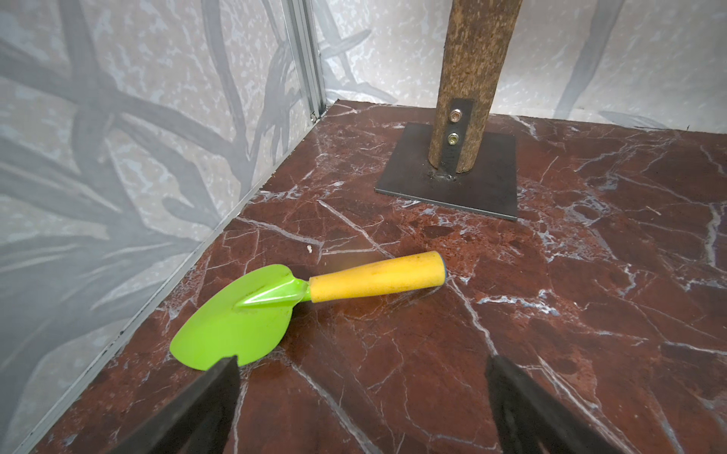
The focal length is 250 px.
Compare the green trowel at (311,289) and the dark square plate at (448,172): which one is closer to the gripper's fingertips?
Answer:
green trowel
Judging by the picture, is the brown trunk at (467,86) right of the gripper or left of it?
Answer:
right
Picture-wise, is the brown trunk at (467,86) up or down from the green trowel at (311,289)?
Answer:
up
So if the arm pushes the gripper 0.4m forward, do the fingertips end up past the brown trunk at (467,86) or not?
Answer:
yes
